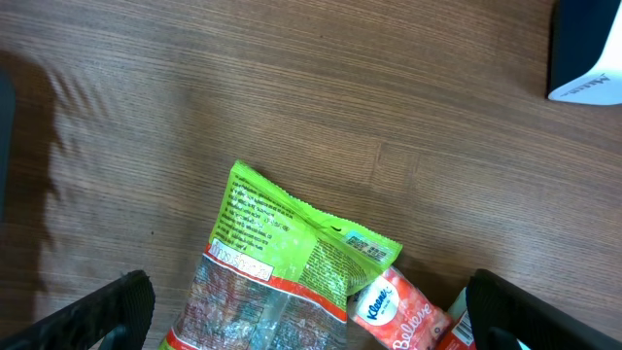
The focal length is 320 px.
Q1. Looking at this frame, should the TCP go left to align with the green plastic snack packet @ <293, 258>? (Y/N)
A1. Y

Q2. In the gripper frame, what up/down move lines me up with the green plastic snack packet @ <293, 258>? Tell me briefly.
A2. Shift 0.08 meters down.

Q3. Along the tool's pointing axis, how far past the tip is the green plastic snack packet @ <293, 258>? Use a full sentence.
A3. Moving straight along its axis, the tool tip reaches the level of the green plastic snack packet @ <293, 258> after 0.10 meters.

